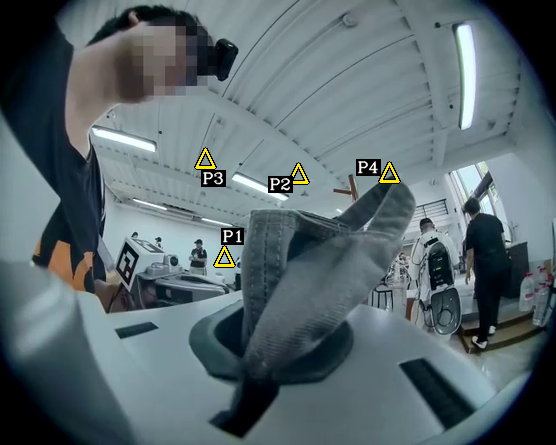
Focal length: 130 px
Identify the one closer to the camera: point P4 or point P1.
point P4
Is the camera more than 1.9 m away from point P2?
yes
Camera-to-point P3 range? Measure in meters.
2.05
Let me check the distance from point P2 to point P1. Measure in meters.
4.18
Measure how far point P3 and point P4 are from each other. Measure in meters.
3.44
